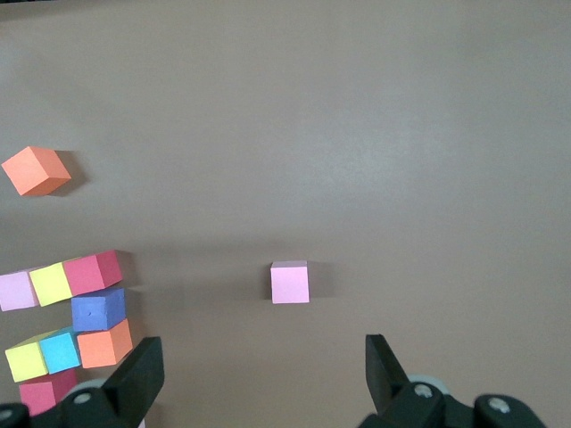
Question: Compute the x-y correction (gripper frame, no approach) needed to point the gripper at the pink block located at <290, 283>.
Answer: 1.9 centimetres to the right, 9.6 centimetres down.

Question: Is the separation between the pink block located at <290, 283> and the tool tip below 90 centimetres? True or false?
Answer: True.

